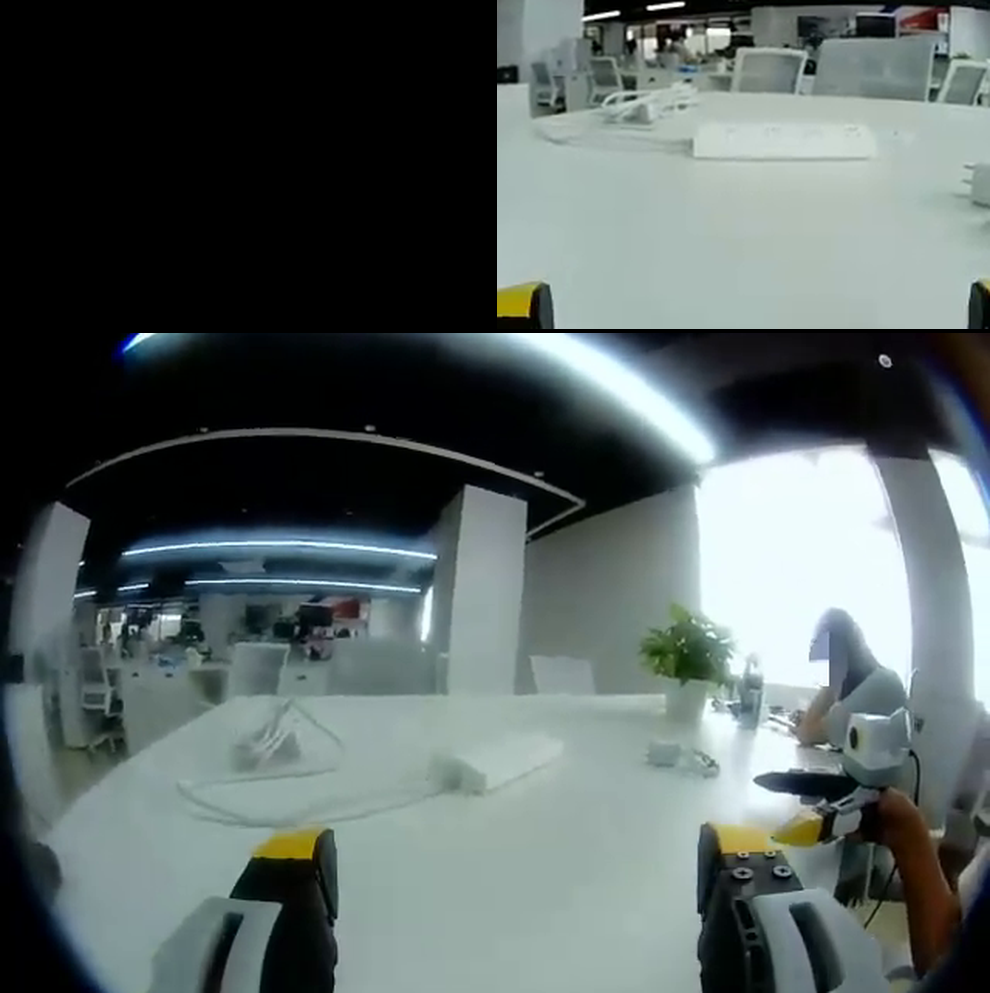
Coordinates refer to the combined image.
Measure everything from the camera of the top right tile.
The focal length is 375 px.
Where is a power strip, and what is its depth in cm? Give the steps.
Position in the image: (784, 140)
Endpoints: (692, 141), (876, 141)
Apparent size = 876 − 692 = 184 px
Actual size ≈ 20.6 cm
Distance = focal length × actual size ÷ apparent size = 375 × 20.6 ÷ 184 = 42.0 cm
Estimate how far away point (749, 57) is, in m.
2.005
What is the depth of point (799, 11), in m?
4.995
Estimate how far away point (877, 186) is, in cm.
31.8
